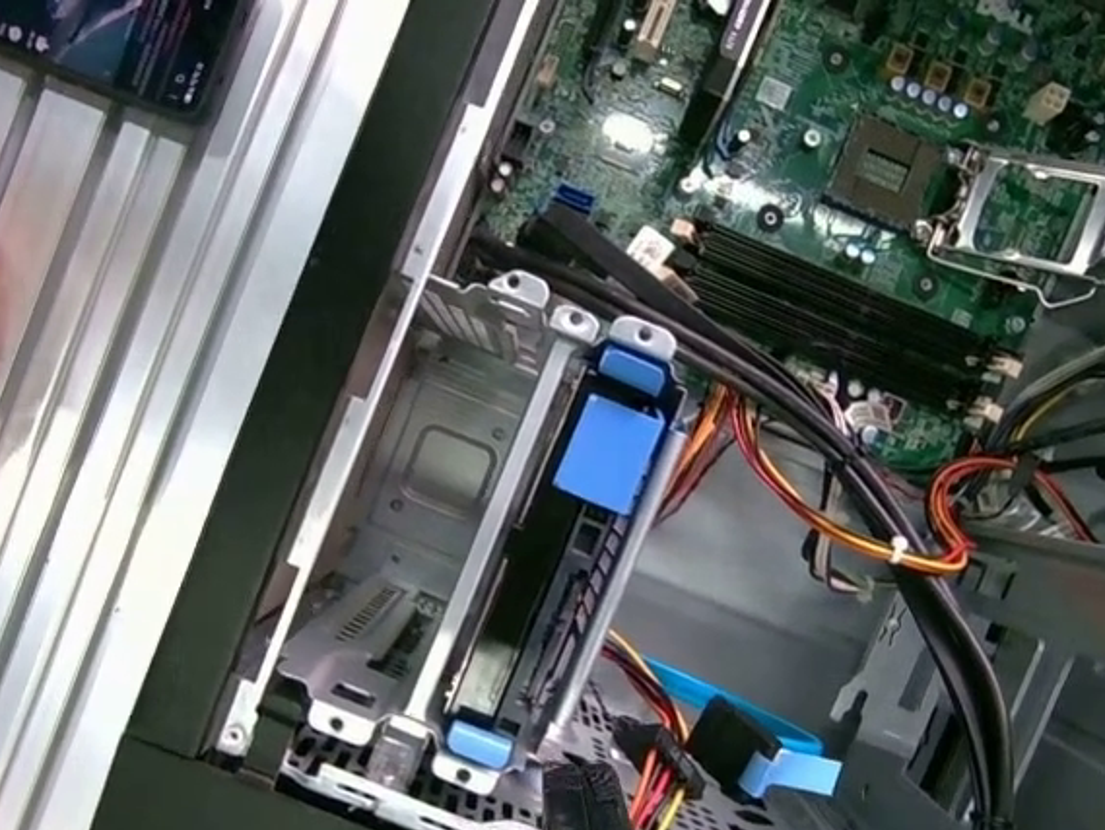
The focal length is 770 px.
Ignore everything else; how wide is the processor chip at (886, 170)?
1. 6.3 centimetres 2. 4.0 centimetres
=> 2. 4.0 centimetres
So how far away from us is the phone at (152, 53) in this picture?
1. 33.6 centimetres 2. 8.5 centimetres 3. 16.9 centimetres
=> 1. 33.6 centimetres
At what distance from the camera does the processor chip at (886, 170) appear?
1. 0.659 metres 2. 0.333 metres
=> 2. 0.333 metres
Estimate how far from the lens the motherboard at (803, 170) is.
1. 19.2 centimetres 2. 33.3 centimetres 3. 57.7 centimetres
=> 2. 33.3 centimetres
